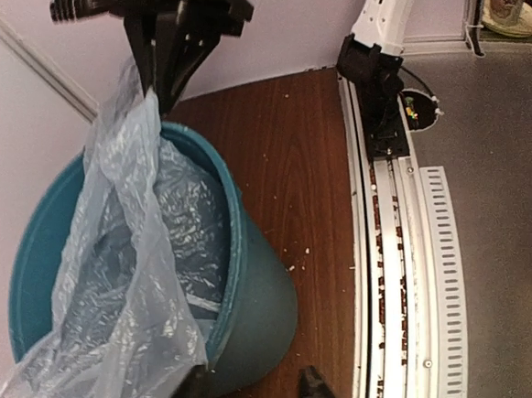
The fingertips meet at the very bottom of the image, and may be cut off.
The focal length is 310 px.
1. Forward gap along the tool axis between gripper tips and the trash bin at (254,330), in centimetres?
10.1
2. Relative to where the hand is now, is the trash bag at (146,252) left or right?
left
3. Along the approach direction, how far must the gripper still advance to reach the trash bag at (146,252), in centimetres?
7.8
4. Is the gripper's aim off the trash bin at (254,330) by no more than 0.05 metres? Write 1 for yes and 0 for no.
0
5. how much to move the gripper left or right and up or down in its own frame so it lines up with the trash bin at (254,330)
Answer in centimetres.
0.1 right, then 7.6 down
